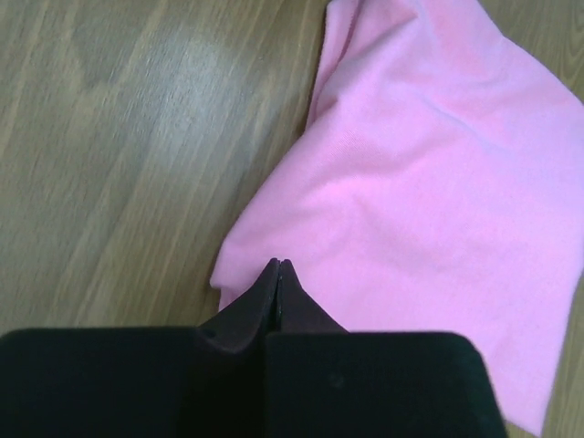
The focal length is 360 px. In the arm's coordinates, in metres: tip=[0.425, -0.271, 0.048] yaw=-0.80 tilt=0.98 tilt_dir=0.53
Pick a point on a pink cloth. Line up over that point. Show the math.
Pink cloth: pixel (422, 207)
Where the gripper would land: (261, 259)
Error right in the picture ≈ 0.078 m
Error up in the picture ≈ 0.026 m
Picture right, in the arm's axes = (cos(yaw), sin(yaw)) = (cos(-0.80), sin(-0.80)) = (0.697, -0.717)
Picture up, in the arm's axes = (-sin(yaw), cos(yaw)) = (0.717, 0.697)
Move = error right × picture right + error up × picture up = 0.078 × (0.697, -0.717) + 0.026 × (0.717, 0.697) = (0.073, -0.038) m
New position = tip + move = (0.425, -0.271) + (0.073, -0.038) = (0.498, -0.309) m
Length of the move = √(0.073² + (-0.038)²) = 0.082 m
Lined up already (within 0.02 m)? 0.082 ≥ 0.02, so no
